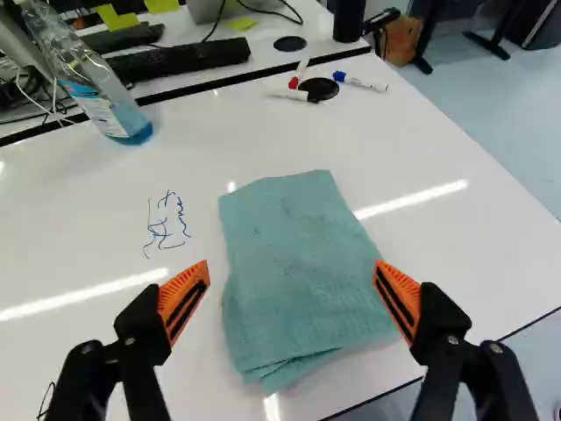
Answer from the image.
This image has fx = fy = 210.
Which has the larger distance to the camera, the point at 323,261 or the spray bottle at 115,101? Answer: spray bottle at 115,101
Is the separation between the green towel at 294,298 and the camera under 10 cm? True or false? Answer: false
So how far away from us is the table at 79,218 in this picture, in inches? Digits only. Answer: 12.6
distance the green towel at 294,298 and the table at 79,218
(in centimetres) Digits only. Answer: 35.6
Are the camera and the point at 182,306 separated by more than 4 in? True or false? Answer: true
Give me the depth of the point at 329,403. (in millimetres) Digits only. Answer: 196
